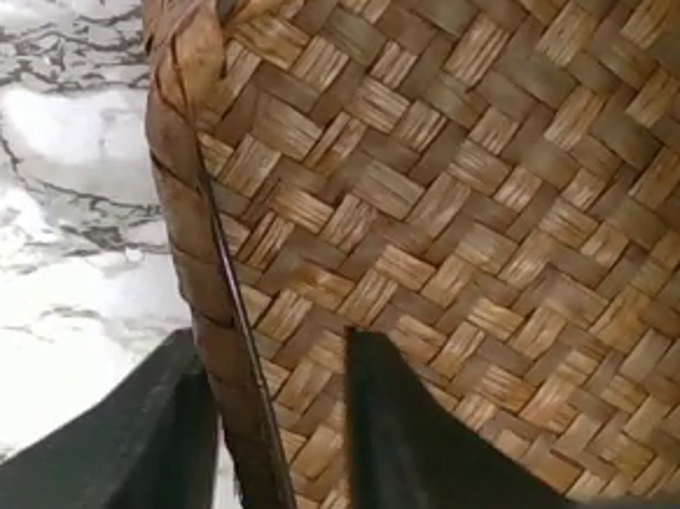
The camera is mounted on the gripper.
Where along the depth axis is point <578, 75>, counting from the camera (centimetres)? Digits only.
18.8
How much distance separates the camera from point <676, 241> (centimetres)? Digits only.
20.8
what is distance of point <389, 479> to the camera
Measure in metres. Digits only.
0.088
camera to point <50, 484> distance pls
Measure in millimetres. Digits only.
84
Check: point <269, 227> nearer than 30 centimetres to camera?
yes
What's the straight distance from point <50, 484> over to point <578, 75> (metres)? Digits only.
0.141
